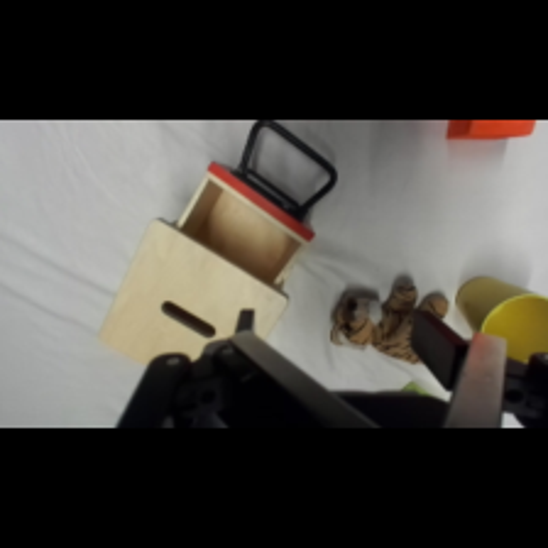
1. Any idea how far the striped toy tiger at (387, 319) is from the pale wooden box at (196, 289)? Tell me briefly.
Straight line: 23.0 cm.
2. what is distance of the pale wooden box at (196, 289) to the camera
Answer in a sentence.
Its depth is about 29.1 cm.
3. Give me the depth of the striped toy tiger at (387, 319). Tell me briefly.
About 36.3 cm.
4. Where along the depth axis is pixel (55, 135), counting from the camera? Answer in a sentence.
I'd say 36.3 cm.
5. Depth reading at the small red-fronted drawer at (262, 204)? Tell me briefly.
27.6 cm or so.
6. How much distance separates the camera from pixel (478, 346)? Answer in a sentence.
That's 10.4 cm.
